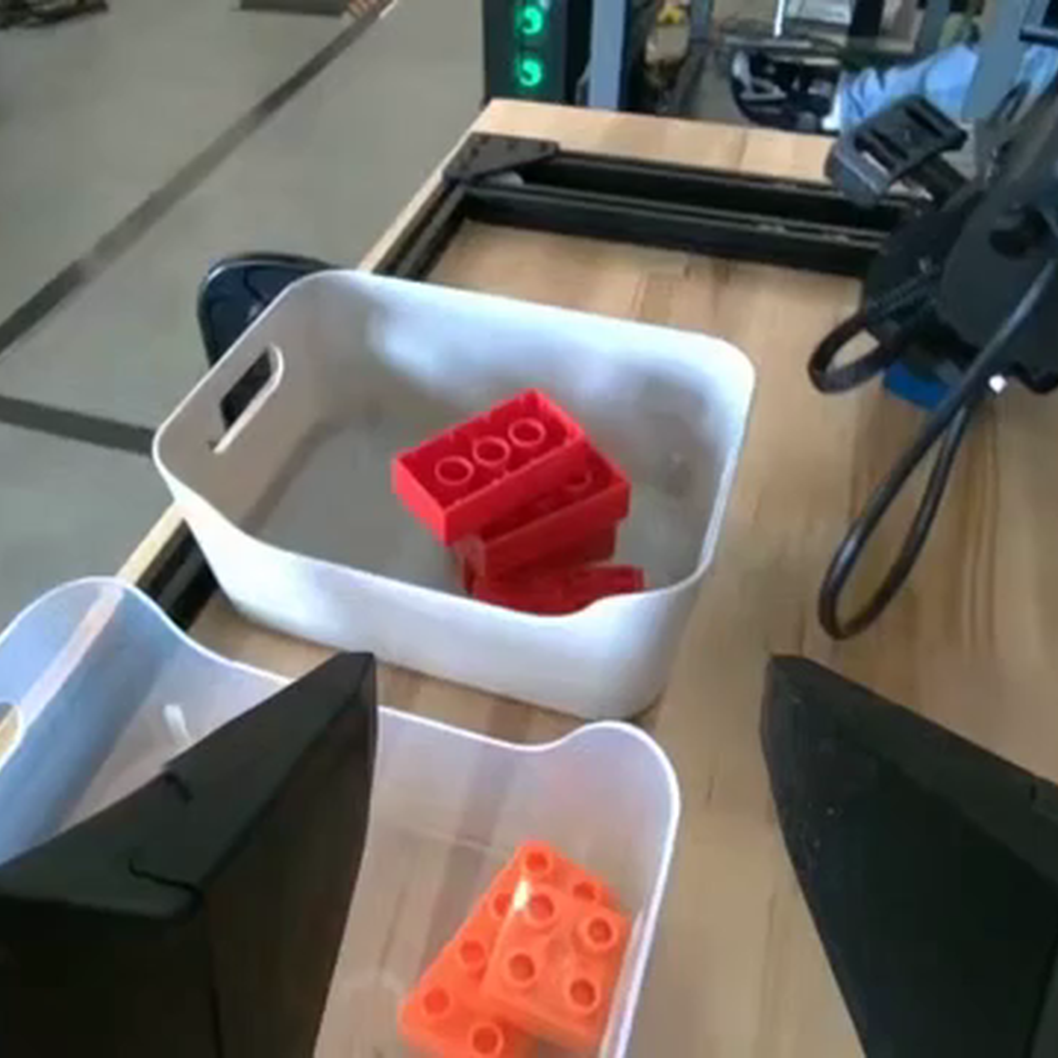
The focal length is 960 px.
**Question:** Before the grasp: does the white bin seen at (395, 354) fit within a 7 centimetres grip aperture? Write 1 for yes and 0 for no.
**Answer:** 0

**Question:** Okay, and how long is the red block seen at (501, 459)? Write numbers in words.
**Answer:** Seven centimetres

**Question:** What distance separates the orange block seen at (559, 944) from the camera? Write numbers in words.
**Answer:** Twenty-six centimetres

**Question:** What is the distance between the camera and the red block seen at (501, 459)? Write numbers in words.
**Answer:** Thirty-four centimetres

**Question:** If you stretched a string from the orange block seen at (559, 944) straight to the white bin seen at (395, 354), how long would it be? Write numbers in words.
**Answer:** Twenty-six centimetres

**Question:** What's the real length of the white bin seen at (395, 354), longest dimension? Write numbers in words.
**Answer:** Twenty-two centimetres

